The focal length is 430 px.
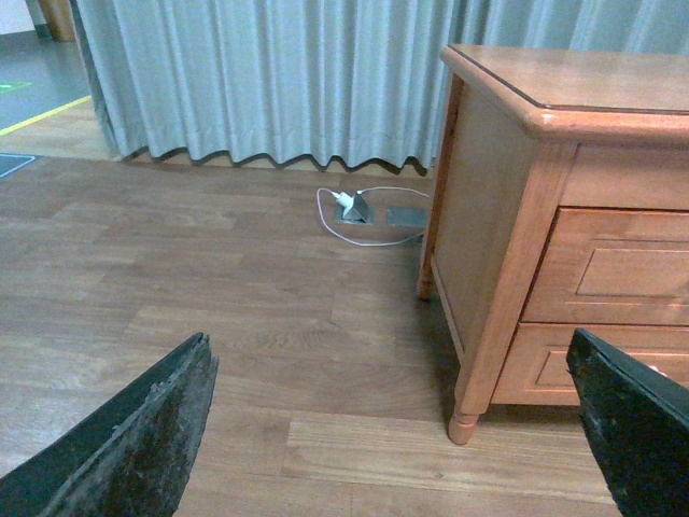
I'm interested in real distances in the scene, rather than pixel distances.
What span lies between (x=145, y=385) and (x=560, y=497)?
69.1 cm

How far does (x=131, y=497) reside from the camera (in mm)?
69

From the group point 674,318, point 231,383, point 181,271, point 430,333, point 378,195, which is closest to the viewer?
point 674,318

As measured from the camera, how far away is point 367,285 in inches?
39.93

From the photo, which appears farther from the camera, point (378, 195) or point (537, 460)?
point (378, 195)

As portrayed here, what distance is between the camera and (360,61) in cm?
136.4

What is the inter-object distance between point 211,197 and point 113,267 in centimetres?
42.7

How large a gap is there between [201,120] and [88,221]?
529 mm

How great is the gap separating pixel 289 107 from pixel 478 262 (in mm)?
1135

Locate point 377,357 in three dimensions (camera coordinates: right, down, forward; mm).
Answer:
(64, 177, 828)

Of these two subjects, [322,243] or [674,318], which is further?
[322,243]

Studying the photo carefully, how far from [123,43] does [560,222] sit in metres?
1.47

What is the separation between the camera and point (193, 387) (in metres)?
0.09

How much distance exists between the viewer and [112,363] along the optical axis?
796 mm

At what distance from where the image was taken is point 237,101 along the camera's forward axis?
1.46 m

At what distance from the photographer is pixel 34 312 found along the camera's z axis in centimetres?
90.5

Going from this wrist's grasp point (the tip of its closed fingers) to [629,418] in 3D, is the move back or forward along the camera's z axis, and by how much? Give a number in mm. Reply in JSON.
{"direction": "back", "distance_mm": 22}

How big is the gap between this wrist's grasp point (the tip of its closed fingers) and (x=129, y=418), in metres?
0.06

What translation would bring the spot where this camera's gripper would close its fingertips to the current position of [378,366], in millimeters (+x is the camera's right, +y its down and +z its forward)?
(54, 172, 704)

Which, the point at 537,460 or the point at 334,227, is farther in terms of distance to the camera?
the point at 334,227

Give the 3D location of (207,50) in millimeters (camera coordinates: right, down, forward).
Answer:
(-441, -692, 1374)

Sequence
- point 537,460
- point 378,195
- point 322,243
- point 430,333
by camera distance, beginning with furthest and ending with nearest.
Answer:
point 378,195
point 322,243
point 430,333
point 537,460

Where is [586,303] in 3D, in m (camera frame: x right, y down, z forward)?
(0.275, 0.043, 0.486)

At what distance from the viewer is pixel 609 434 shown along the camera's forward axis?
3.35 inches

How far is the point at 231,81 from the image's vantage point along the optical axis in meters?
1.42

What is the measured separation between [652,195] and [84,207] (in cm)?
140.5

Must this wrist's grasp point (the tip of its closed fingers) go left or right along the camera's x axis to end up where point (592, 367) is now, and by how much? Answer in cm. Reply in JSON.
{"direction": "right", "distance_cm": 4.2}
